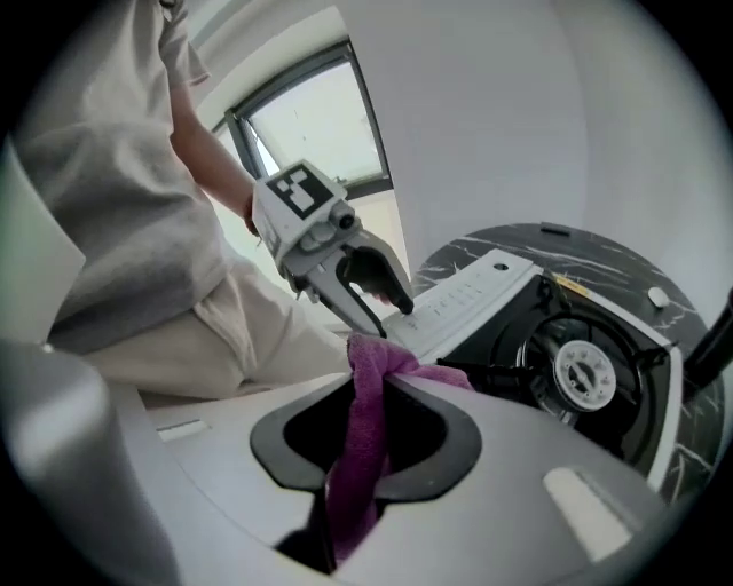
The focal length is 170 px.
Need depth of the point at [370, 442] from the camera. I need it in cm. 7.4 cm.
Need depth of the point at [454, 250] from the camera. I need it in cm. 45.5 cm.
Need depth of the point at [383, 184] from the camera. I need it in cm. 95.0 cm.
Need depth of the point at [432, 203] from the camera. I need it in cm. 69.6 cm.
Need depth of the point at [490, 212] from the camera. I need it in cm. 65.6 cm.
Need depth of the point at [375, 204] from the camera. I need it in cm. 106.6 cm.
